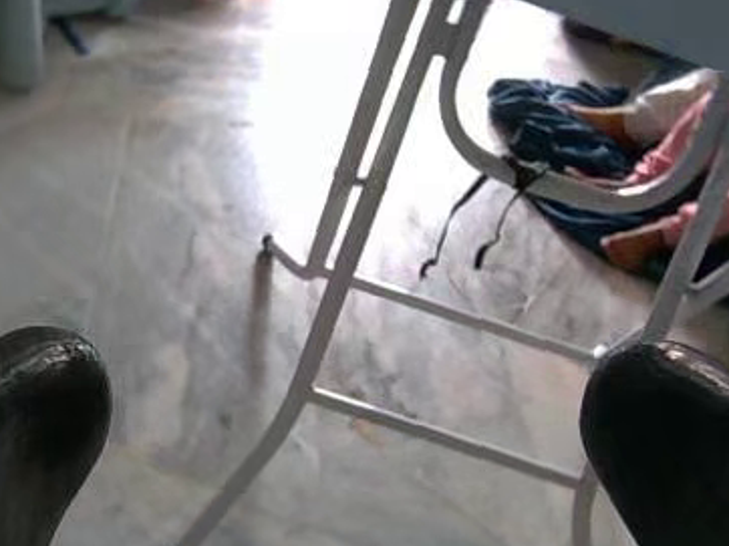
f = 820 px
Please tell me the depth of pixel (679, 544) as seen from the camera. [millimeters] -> Around 85 mm
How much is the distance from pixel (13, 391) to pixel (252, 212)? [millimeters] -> Around 1297 mm
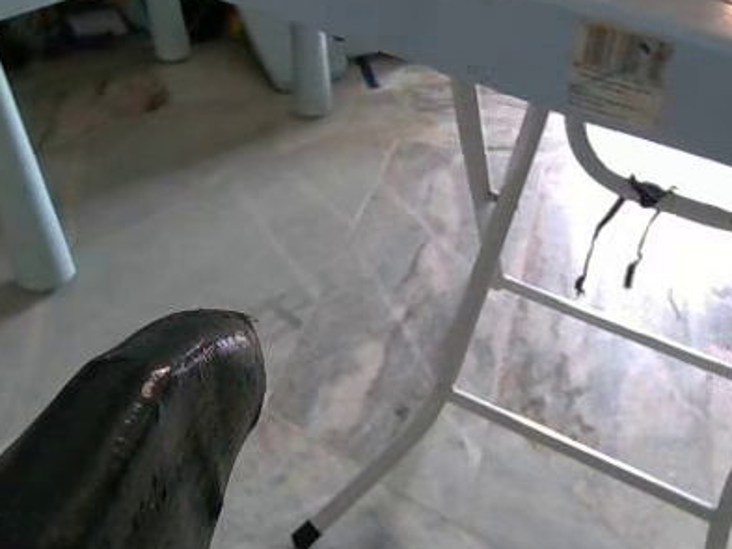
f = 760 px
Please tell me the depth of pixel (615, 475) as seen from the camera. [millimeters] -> Around 806 mm
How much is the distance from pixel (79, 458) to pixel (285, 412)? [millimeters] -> Around 1007 mm
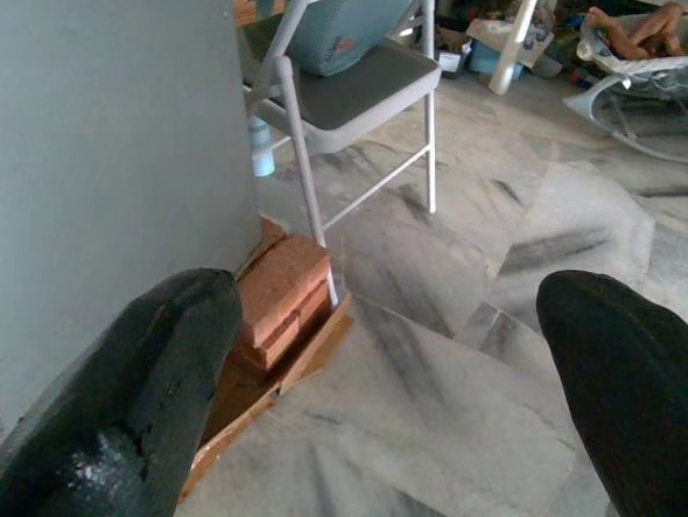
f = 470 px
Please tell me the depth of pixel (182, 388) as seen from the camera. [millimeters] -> Around 74 mm
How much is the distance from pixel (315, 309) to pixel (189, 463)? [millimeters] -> Around 817 mm
